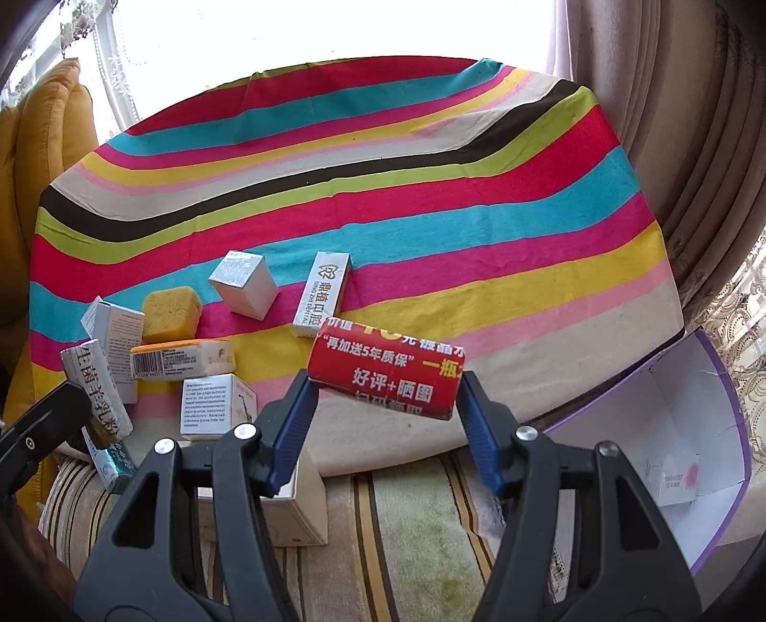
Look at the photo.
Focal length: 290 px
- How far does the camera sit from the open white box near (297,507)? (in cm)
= 10
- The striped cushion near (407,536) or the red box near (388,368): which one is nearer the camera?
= red box
